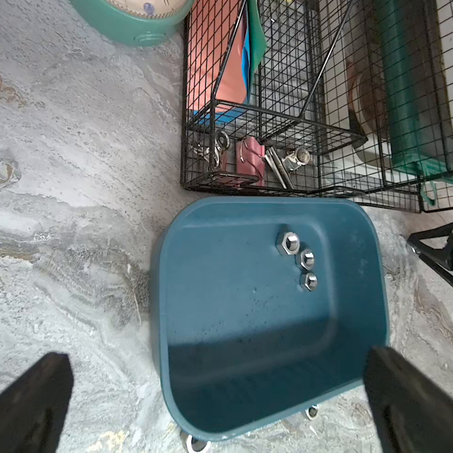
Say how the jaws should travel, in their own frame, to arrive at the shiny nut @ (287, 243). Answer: Right 7.6 cm, then down 12.5 cm, then forward 21.9 cm.
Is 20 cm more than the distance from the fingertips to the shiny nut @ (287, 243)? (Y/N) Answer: N.
